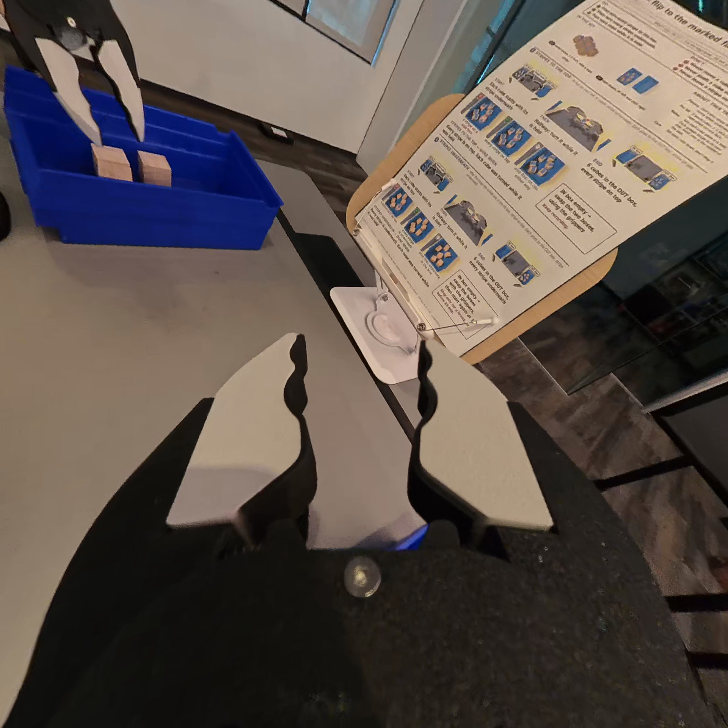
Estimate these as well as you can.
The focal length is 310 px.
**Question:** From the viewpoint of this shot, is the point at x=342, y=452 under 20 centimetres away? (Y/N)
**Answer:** N

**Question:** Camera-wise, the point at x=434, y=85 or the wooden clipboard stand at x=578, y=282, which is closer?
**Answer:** The wooden clipboard stand at x=578, y=282

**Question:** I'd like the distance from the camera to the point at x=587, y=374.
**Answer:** Roughly 296.5 centimetres

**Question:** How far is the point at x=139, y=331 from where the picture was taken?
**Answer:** Roughly 36.9 centimetres

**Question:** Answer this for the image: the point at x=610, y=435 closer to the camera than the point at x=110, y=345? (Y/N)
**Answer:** N

